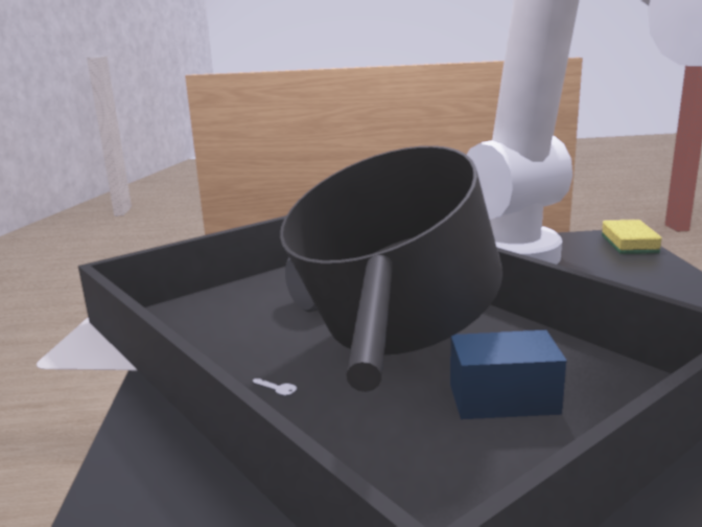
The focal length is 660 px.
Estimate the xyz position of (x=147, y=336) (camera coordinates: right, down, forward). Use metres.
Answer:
(-0.196, 0.070, 0.635)

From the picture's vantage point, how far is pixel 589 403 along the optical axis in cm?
59.2

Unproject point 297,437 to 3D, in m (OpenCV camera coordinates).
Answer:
(-0.036, 0.117, 0.441)

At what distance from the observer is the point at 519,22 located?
31.61 inches

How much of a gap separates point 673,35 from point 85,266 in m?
0.678

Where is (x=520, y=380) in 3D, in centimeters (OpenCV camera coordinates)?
(14.6, 10.1, 56.4)

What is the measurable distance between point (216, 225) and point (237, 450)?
83.8 centimetres

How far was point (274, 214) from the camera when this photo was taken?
1.310 m

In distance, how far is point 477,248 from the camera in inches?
23.48

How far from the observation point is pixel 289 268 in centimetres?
80.5

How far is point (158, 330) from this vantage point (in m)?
0.607

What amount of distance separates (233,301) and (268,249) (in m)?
0.118

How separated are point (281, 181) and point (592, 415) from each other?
84.8cm

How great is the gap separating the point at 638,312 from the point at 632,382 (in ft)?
0.232

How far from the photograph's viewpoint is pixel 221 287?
2.939ft

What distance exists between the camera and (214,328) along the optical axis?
0.773 m

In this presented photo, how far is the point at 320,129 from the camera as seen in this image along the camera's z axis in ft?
4.131
